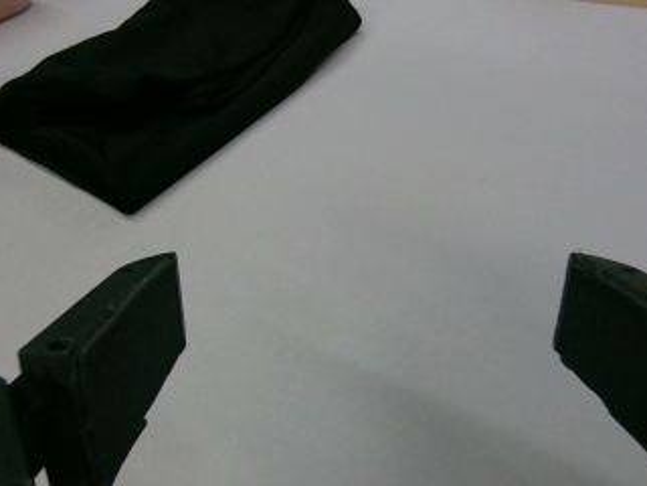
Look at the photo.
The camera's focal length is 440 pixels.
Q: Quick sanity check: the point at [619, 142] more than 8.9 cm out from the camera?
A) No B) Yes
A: B) Yes
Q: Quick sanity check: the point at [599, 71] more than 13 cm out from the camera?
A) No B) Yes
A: B) Yes
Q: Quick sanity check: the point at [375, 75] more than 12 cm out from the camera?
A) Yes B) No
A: A) Yes
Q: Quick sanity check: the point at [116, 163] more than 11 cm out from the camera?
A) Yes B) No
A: A) Yes
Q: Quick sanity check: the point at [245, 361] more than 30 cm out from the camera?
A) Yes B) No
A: B) No
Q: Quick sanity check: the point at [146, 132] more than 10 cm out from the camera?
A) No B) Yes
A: B) Yes
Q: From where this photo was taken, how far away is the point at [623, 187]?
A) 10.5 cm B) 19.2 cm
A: B) 19.2 cm
